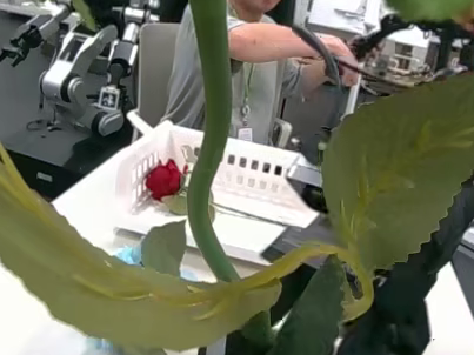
The span of the red flower near (x=168, y=179) from edge to edge is 6.5 cm.
